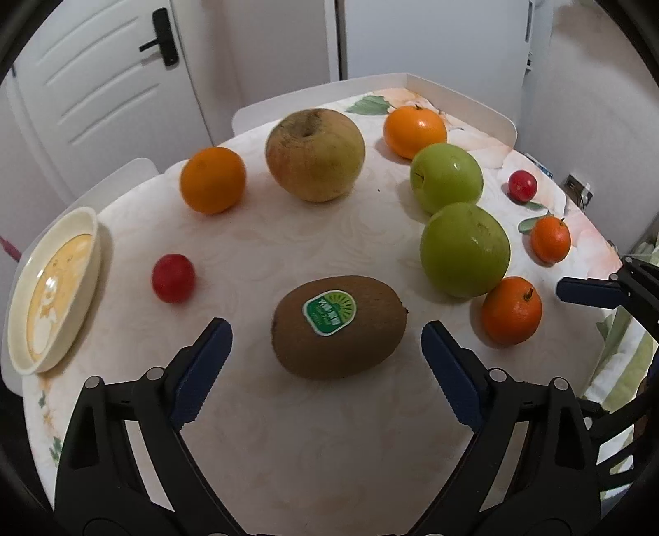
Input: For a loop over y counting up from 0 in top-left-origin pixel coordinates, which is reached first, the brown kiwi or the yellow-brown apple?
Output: The yellow-brown apple
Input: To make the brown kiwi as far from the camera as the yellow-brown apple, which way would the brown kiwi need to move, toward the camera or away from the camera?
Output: Away from the camera
